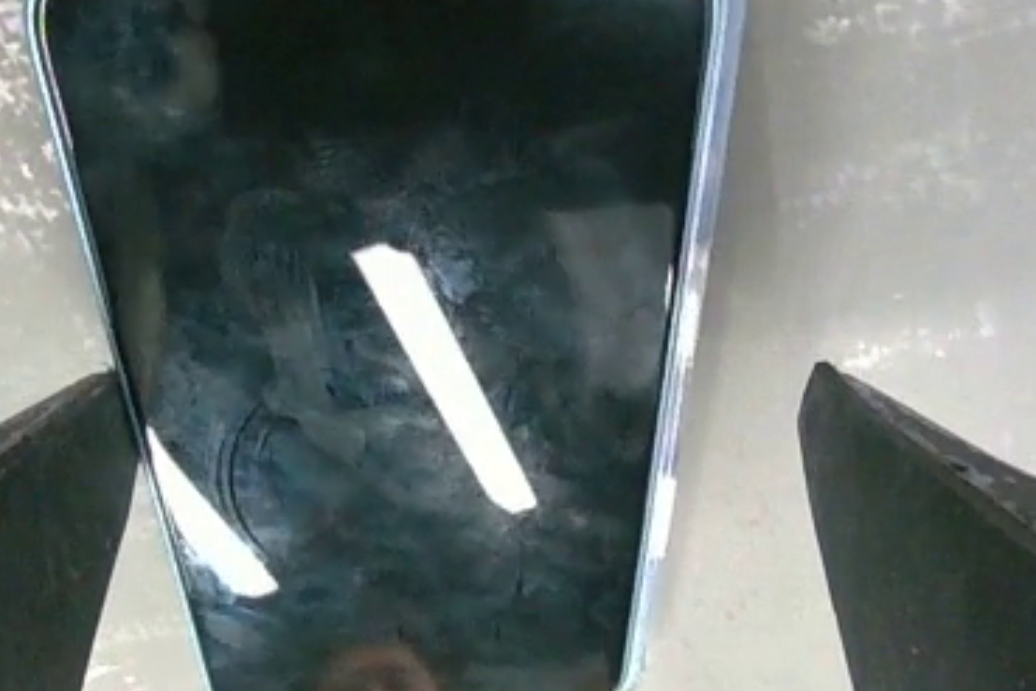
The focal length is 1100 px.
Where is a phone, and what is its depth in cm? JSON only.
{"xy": [391, 110], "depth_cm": 11.5}
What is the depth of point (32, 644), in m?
0.11
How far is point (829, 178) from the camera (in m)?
0.15
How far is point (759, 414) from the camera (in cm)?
17.3
